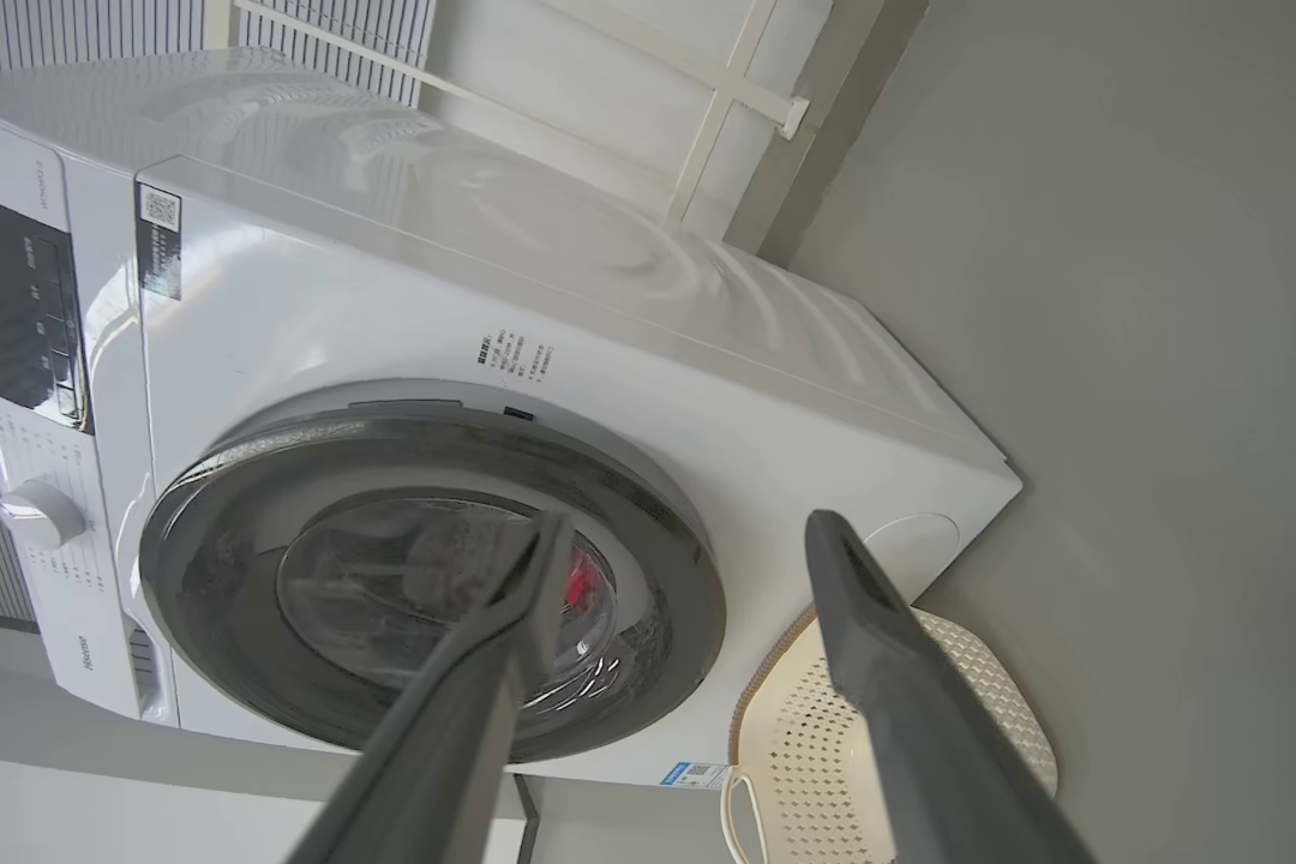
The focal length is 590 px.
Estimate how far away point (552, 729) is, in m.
0.65
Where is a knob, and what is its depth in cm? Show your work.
Position in the image: (42, 515)
Opposite edges: (22, 481), (60, 546)
Span in pixels = sqrt((60 - 22)^2 + (546 - 481)^2) = 75 px
Real span: about 5.5 cm
Distance = focal length * real span / span in pixels = 590 * 5.5 / 75 = 43.3 cm
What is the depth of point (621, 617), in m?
0.58
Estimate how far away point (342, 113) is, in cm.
54.6
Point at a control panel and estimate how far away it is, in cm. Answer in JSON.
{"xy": [24, 312], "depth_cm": 34.8}
